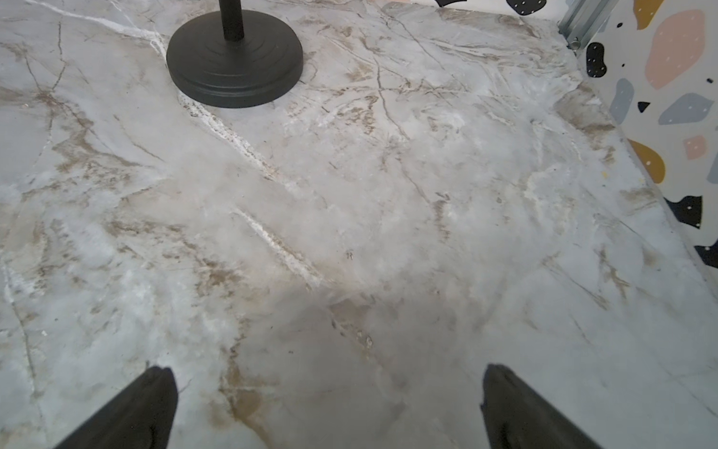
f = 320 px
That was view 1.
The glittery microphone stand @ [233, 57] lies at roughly 23.7 cm from the camera.
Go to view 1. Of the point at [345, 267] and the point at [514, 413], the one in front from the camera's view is the point at [514, 413].
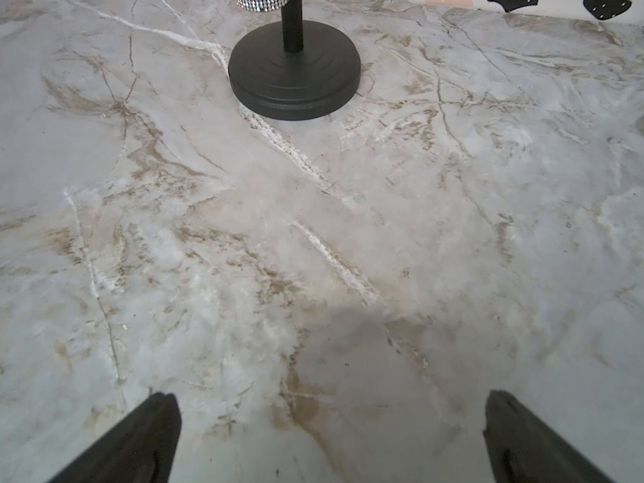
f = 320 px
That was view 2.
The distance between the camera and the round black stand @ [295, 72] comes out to 24.8 cm.
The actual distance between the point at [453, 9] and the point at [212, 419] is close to 40.3 cm.
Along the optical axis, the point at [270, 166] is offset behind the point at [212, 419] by 7.2 cm.
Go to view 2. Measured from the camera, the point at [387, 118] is 25.1 cm away.
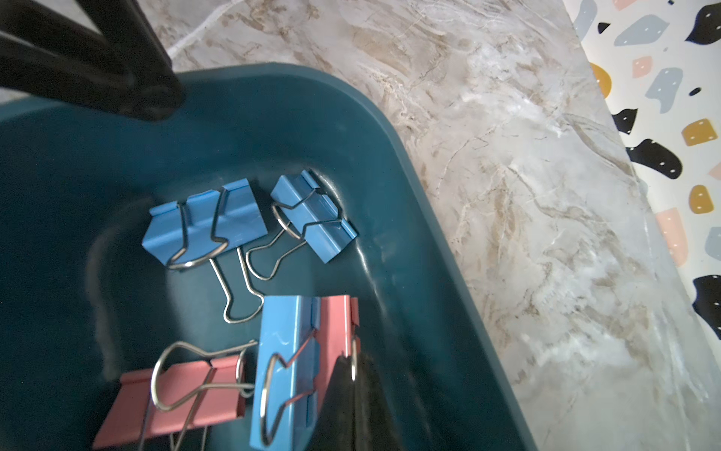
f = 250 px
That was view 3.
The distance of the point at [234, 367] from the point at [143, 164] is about 9.8 cm.
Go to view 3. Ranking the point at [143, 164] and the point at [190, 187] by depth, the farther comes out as the point at [190, 187].
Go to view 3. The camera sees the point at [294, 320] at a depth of 9.6 cm.
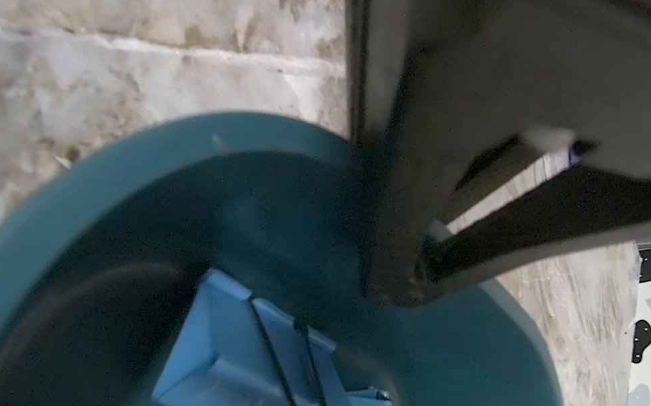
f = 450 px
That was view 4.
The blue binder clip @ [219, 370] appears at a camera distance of 10.6 cm.
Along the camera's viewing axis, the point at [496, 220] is 8.3 cm out.
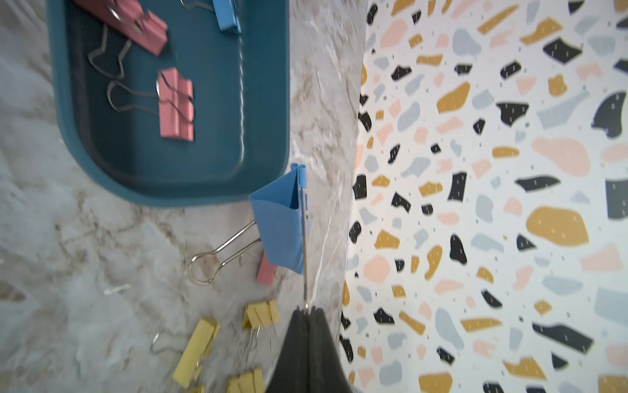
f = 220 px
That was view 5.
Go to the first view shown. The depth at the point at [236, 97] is 23.1 cm.
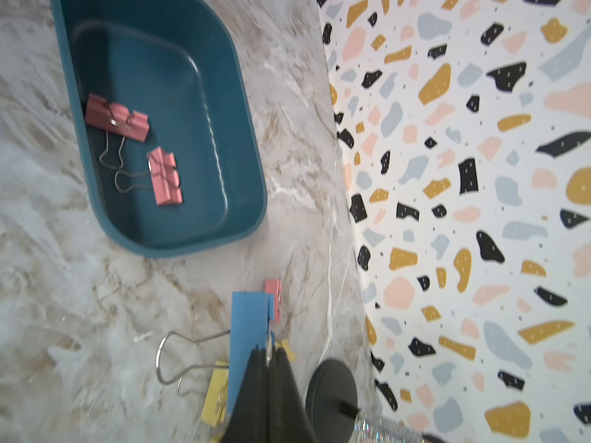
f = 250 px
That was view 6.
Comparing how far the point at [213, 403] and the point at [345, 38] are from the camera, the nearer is the point at [213, 403].
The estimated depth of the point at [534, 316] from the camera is 38.9 cm.
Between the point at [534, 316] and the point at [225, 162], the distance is 47.1 cm.
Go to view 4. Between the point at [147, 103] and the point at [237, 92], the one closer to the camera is the point at [147, 103].
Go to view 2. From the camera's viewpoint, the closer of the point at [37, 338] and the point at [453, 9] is the point at [37, 338].
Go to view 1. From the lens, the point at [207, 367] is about 15.4 cm away.
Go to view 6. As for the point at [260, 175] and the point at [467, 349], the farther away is the point at [467, 349].
